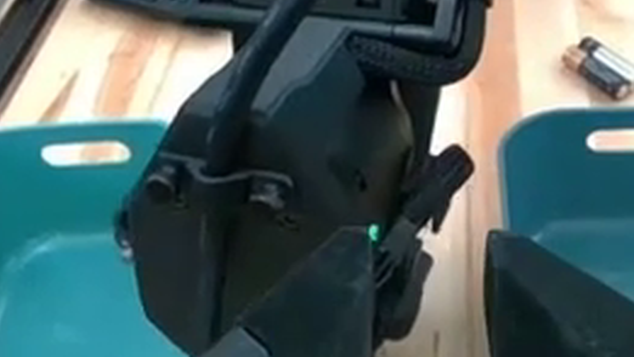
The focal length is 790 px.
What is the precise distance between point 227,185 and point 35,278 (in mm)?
309

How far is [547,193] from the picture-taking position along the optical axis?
41.5 cm

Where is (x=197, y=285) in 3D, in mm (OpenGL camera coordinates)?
(-28, -25, -194)

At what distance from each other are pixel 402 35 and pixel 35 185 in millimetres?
296

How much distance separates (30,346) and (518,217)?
0.862 ft

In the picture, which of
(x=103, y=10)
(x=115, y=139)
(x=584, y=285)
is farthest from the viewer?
(x=103, y=10)

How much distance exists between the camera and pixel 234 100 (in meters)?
0.180

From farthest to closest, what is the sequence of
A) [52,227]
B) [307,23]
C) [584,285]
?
[52,227], [307,23], [584,285]

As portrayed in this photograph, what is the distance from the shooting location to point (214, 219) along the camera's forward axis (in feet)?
0.603

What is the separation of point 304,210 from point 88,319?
0.278 metres

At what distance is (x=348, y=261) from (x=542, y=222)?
0.355 m

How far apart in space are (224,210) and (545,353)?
11.3 centimetres

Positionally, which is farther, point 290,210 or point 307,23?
point 307,23

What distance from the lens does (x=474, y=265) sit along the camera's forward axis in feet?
1.406

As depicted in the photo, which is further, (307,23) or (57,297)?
(57,297)

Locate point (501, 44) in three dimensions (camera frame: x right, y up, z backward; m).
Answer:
(0.131, 0.095, -0.547)

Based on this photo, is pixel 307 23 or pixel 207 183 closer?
pixel 207 183

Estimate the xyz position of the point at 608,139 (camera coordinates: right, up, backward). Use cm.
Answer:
(15.6, 2.1, -41.3)

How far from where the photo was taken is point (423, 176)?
0.272 meters

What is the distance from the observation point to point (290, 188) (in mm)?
186

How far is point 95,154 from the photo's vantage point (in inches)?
18.87

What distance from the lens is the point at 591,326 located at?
0.242ft

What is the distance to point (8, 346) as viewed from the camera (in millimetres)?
426
